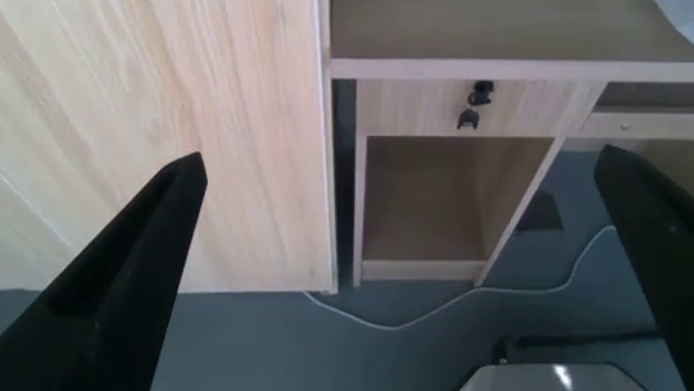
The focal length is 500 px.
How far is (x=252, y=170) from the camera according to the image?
709mm

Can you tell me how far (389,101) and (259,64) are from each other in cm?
16.1

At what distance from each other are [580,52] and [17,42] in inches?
23.25

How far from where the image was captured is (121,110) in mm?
604

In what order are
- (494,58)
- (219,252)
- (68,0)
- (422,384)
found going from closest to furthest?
(68,0)
(494,58)
(219,252)
(422,384)

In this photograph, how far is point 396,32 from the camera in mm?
565

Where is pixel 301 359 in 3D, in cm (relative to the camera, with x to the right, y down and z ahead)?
(-9.3, 34.7, 108.1)

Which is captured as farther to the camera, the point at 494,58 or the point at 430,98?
the point at 430,98

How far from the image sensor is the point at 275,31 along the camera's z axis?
1.667 ft

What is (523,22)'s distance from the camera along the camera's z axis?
1.900 feet

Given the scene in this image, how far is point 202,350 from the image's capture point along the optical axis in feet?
3.57

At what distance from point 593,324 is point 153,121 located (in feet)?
3.32

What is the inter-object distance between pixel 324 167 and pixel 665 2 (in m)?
0.45

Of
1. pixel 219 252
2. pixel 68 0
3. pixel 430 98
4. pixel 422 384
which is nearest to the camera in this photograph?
pixel 68 0

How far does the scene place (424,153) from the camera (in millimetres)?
1229

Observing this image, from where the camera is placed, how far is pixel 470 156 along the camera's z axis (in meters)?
1.21

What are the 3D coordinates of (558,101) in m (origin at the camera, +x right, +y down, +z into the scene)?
(0.258, -0.114, 0.615)

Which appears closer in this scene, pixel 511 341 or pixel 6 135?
pixel 6 135

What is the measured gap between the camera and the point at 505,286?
1.17 m

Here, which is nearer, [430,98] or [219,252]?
[430,98]

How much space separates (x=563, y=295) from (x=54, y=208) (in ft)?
3.42

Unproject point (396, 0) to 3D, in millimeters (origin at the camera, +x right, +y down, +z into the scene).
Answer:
(60, -229, 597)

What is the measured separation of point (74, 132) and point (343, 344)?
69.7 centimetres
